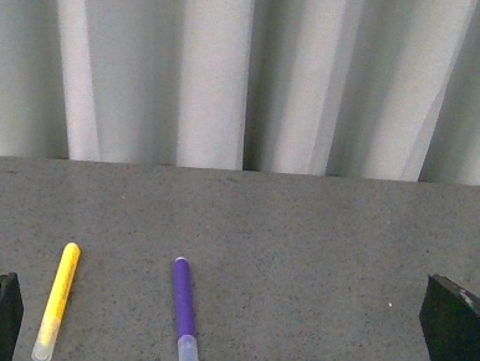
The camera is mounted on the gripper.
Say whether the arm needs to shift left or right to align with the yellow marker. left
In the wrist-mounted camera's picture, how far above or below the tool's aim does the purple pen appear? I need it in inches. 9.3 in down
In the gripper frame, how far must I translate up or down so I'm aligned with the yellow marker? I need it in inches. 9.1 in down
